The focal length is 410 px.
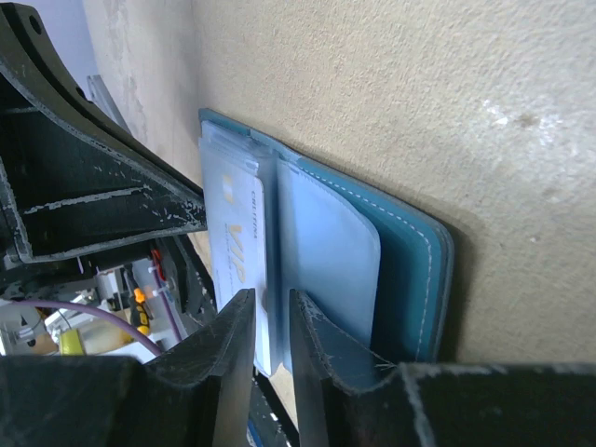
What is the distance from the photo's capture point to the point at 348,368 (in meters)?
0.08

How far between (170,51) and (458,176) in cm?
19.7

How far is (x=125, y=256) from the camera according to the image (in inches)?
15.05

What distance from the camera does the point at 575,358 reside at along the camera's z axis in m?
0.07

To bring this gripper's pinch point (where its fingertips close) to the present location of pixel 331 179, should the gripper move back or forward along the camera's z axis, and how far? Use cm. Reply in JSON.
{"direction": "back", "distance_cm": 3.2}

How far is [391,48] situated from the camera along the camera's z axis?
89mm

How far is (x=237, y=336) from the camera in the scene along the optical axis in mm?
95

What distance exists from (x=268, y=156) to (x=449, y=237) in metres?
0.07

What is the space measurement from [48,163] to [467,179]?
15.9 cm

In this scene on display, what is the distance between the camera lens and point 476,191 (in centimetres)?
8.1

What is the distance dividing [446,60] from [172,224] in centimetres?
14.0

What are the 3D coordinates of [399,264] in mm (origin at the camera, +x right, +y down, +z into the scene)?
(25, 10, 100)

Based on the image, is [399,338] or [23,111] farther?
[23,111]

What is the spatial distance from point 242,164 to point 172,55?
122 millimetres

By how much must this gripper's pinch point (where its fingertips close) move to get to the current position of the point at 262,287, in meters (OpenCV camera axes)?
(-0.003, -0.004, 0.003)

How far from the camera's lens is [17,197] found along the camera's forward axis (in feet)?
0.50

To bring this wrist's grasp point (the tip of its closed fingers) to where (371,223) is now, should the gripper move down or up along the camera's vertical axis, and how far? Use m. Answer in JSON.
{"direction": "up", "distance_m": 0.028}

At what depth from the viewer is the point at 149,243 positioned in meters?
0.40

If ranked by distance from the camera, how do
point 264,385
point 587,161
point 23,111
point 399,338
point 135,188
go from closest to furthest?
1. point 587,161
2. point 399,338
3. point 23,111
4. point 135,188
5. point 264,385

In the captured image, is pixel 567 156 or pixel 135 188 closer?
pixel 567 156

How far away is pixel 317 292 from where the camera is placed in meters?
0.13

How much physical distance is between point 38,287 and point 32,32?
23.7cm

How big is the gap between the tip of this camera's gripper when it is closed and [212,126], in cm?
7.8

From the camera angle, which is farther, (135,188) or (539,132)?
(135,188)

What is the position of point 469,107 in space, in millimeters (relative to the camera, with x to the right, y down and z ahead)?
(32, -22, 77)

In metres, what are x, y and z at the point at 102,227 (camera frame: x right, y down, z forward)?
(-0.088, 0.002, 0.178)

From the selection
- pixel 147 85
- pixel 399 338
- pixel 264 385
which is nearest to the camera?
pixel 399 338
